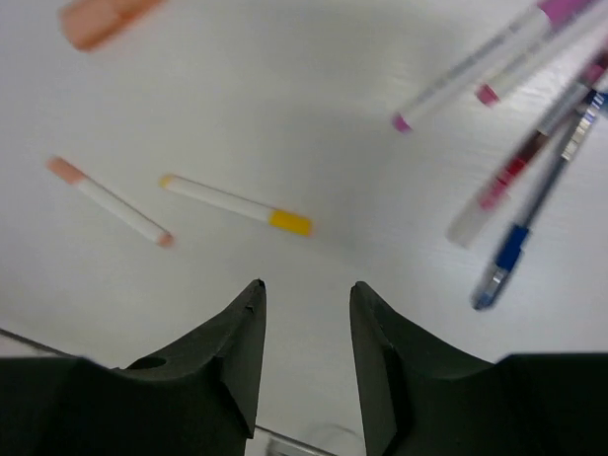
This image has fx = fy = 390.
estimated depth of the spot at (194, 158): 293 millimeters.
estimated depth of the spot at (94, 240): 358 millimeters.
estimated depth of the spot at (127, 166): 315 millimeters.
